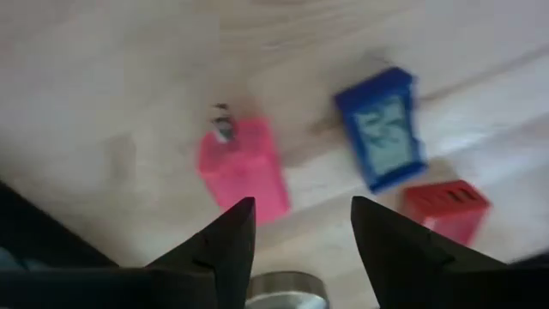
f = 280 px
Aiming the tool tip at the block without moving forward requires 24mm left and 9mm up.
